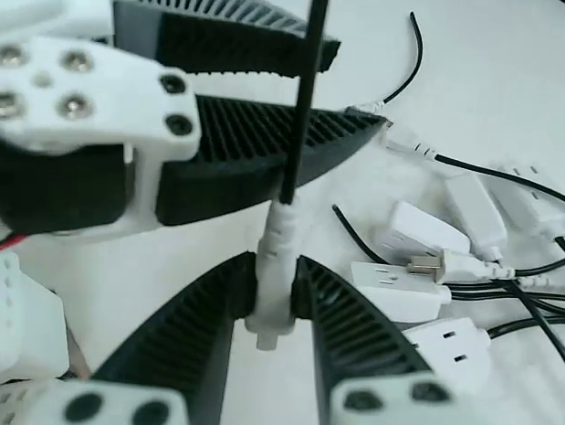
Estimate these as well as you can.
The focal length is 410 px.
I want to know how far the white two-prong plug @ 281,230 is from point 436,190. In centimetres, please. Tell me briefly. Answer: 19.6 centimetres
Give me the range from the camera to the white two-prong plug @ 281,230. In centimetres, please. Answer in a sentence. Answer: It's 11.9 centimetres away.
Compare the depth of point 270,386 and point 402,396. Which is farther? Answer in a sentence. Answer: The more distant is point 270,386.
How do point 242,307 and point 436,190 compare, which is closer to the camera? Tell me briefly. Answer: Looks like point 242,307.
How far off is point 296,172 from whoever took this picture in centimetres? Tell me briefly. Answer: Depth: 11.5 centimetres.
For point 159,387 and point 480,58, which is farther from the camera? Tell me briefly. Answer: Probably point 480,58.
